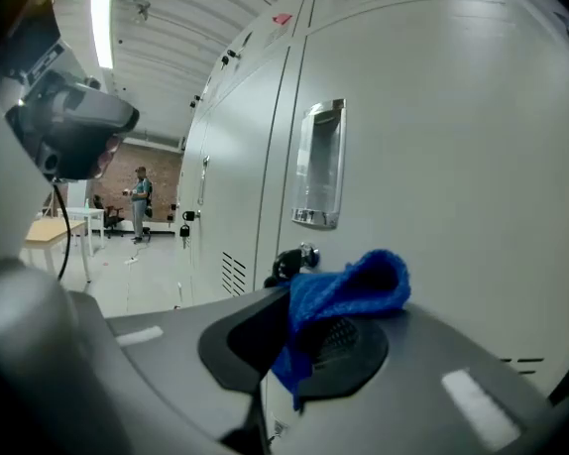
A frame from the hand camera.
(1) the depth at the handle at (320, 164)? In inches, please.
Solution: 4.3 inches
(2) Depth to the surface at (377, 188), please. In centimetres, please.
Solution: 8.1 centimetres
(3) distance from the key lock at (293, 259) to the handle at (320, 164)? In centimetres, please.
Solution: 7.8 centimetres
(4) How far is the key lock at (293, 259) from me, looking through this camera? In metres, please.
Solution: 0.117 metres
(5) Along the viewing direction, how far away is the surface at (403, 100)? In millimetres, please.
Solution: 61 millimetres
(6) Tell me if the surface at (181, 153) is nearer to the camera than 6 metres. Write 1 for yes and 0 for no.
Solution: 1
